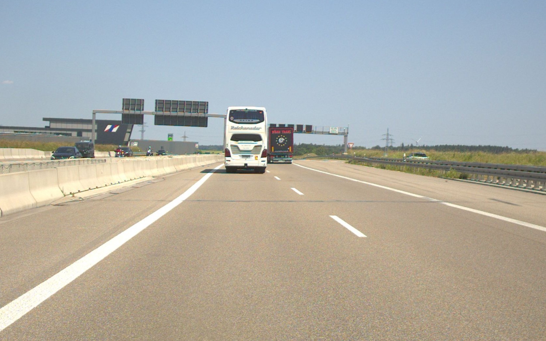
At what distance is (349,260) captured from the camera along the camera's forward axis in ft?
50.9

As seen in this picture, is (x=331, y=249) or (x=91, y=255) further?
(x=331, y=249)

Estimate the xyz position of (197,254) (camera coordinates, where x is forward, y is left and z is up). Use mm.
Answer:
(16137, 1087, -1197)

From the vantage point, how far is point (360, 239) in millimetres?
18805

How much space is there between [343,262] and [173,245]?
333 centimetres

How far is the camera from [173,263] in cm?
1490

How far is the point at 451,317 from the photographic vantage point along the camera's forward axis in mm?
10359

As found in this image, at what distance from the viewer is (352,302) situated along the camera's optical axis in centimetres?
1133

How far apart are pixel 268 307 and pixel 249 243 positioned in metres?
7.22

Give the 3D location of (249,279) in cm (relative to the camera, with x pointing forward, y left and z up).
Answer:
(1314, 28, -127)

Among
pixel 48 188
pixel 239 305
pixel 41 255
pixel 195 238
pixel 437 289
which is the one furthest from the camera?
pixel 48 188

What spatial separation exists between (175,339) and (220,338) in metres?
0.36

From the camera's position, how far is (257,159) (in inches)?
2589

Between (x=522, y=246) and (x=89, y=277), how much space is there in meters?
7.88

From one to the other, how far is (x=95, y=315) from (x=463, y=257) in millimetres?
7220

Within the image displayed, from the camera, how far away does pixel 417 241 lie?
18.7 meters

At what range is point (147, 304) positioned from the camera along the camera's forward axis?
11.0 meters

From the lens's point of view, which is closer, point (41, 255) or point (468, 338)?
point (468, 338)

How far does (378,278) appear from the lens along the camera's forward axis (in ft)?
43.7

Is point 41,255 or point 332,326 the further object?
point 41,255

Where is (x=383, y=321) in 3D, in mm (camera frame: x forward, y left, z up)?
(10096, -987, -1345)

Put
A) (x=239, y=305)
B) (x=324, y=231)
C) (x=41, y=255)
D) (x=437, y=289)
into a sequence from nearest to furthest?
1. (x=239, y=305)
2. (x=437, y=289)
3. (x=41, y=255)
4. (x=324, y=231)

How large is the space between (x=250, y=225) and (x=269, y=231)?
149 cm
